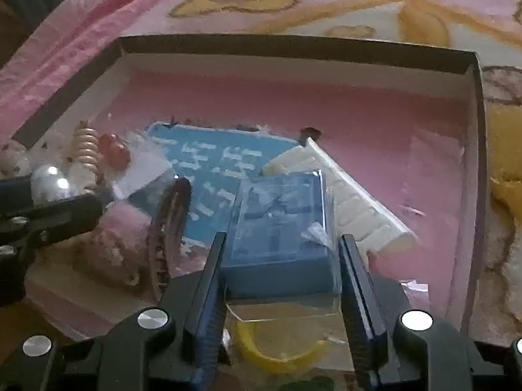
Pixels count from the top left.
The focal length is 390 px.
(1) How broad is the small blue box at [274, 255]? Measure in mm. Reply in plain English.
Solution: A grasp on the small blue box at [274, 255] requires a jaw opening of about 28 mm.
